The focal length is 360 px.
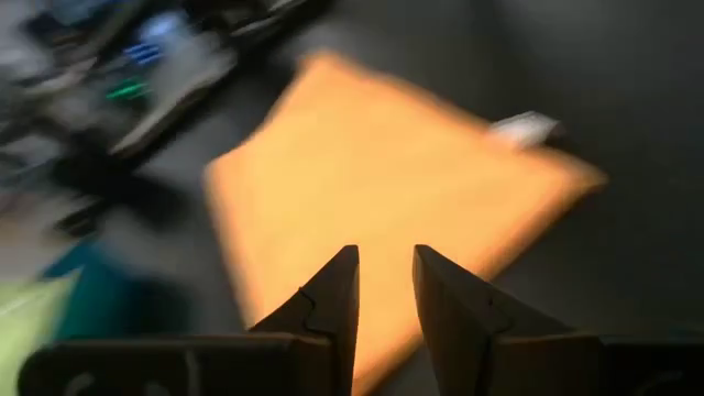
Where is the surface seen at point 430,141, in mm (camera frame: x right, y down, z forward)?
(51, -41, 242)

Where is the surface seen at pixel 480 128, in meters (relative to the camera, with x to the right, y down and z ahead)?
(0.081, -0.047, 0.228)

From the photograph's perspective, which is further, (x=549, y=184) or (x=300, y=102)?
(x=300, y=102)

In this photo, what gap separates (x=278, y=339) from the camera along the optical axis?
3.5 cm

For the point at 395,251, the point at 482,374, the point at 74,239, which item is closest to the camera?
the point at 482,374

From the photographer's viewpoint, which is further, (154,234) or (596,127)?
(154,234)

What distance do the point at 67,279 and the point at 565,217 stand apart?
421 mm

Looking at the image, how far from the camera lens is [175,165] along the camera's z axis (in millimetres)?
512

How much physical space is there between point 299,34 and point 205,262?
0.36 m

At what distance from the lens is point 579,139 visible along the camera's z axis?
18.7cm

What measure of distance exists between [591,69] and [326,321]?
226 millimetres

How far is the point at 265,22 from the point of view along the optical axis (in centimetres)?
56.1

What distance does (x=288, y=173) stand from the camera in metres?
0.32

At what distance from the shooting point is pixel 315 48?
0.46m

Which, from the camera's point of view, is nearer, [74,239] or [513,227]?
[513,227]

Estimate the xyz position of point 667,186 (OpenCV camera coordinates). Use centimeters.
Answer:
(13.3, -0.7, 15.0)

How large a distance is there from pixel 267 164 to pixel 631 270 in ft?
0.95

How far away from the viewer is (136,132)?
0.64m

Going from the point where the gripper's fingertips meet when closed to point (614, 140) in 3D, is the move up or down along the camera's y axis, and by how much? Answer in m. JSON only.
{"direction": "up", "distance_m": 0.050}

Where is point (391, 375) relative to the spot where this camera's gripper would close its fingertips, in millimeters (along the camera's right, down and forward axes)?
(7, 64, 59)

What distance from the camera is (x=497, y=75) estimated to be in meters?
0.25

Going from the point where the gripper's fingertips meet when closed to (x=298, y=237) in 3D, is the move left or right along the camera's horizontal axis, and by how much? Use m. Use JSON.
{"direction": "left", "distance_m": 0.051}

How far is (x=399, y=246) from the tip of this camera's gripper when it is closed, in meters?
0.10

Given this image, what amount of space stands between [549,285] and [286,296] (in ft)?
0.51

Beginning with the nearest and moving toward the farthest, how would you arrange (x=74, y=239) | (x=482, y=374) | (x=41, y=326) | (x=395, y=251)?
(x=482, y=374) → (x=395, y=251) → (x=41, y=326) → (x=74, y=239)

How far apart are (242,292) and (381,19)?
33.1cm

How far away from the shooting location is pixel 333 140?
11.97 inches
